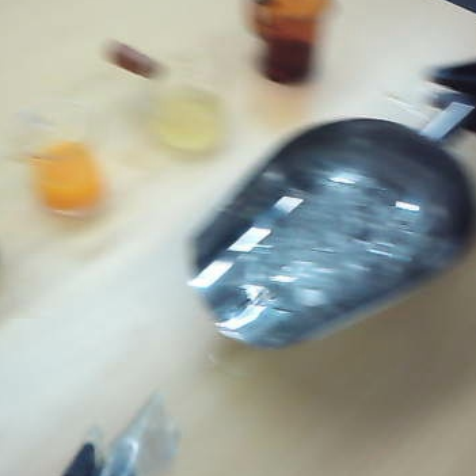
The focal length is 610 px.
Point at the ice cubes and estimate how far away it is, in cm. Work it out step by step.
Location: (327, 233)
Endpoints: (211, 302), (418, 200)
Span in the image = √((418 − 211)² + (302 − 200)²) = 231 px
Physical span ≈ 12.9 cm
Distance from the camera = focal length × physical span / span in the image = 610 × 12.9 / 231 = 34.1 cm
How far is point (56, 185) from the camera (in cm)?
42.2
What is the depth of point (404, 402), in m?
0.34
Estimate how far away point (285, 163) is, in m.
0.37
